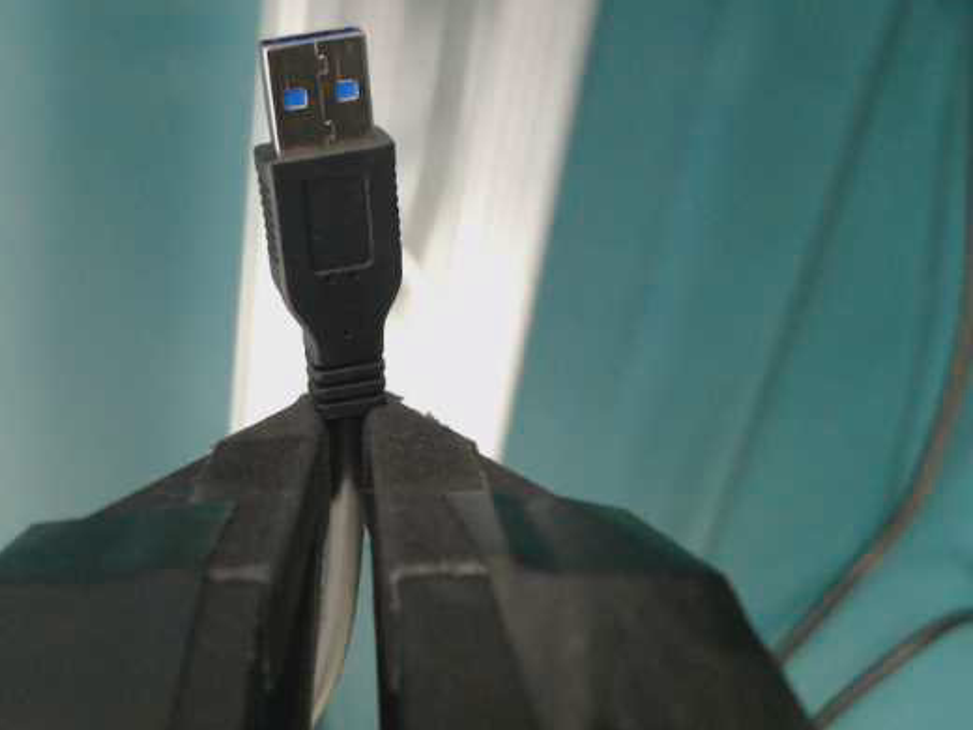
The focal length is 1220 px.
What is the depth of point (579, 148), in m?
0.280
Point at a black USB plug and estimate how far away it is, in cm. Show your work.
Position in the image: (326, 163)
Edge pixels: (307, 34), (362, 412)
Size in the image = √((362 − 307)² + (412 − 34)²) = 382 px
Real size ≈ 4.7 cm
Distance = focal length × real size / size in the image = 1220 × 4.7 / 382 = 15.0 cm
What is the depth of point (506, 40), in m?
0.255
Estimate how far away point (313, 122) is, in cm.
14.6
